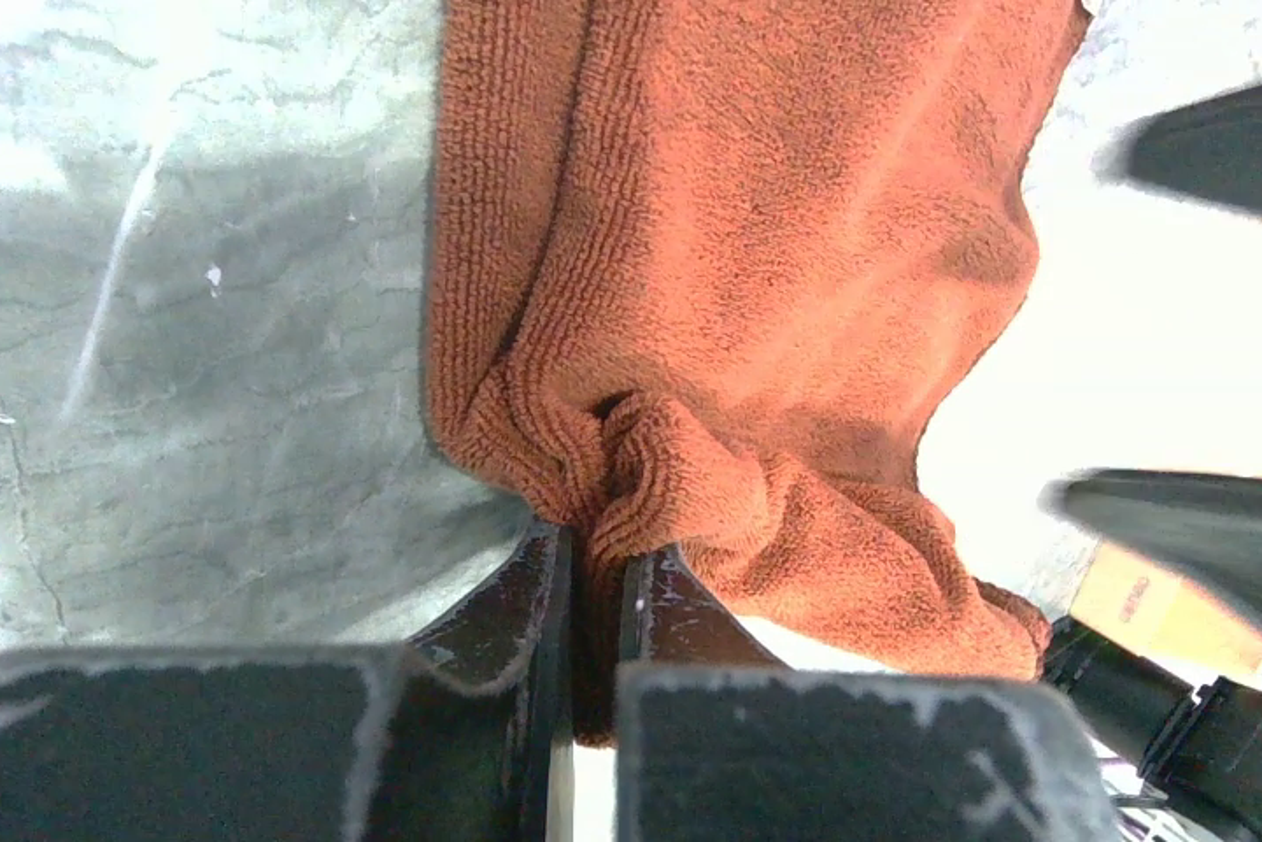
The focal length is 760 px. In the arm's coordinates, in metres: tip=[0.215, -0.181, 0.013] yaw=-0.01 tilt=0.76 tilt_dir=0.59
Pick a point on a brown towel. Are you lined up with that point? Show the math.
Brown towel: pixel (731, 264)
Spot straight below the gripper: (579, 487)
Offset right in the image ≈ 0.029 m
Offset up in the image ≈ 0.045 m
Image right, in the arm's axes = (cos(yaw), sin(yaw)) = (cos(-0.01), sin(-0.01)) = (1.000, -0.010)
Image up, in the arm's axes = (-sin(yaw), cos(yaw)) = (0.010, 1.000)
Move = offset right × image right + offset up × image up = 0.029 × (1.000, -0.010) + 0.045 × (0.010, 1.000) = (0.029, 0.045) m
New position = tip + move = (0.215, -0.181) + (0.029, 0.045) = (0.244, -0.136) m
Length of the move = √(0.029² + 0.045²) = 0.054 m
Lined up (within 0.02 m)? 0.054 ≥ 0.02, so no
